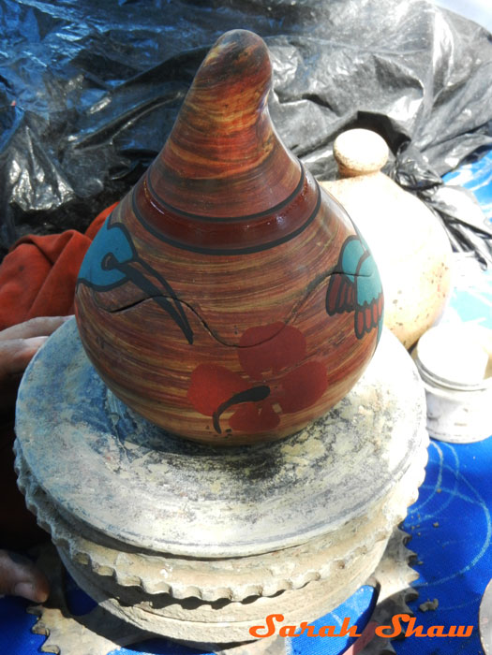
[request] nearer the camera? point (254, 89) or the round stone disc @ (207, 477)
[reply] It's point (254, 89).
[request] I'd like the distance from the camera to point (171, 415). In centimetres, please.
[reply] It's roughly 46.1 cm from the lens.
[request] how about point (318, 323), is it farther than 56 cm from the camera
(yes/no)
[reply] No.
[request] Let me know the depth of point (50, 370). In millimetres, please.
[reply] It's about 562 mm away.
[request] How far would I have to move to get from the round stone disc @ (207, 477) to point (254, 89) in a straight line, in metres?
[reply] It's about 0.199 m.
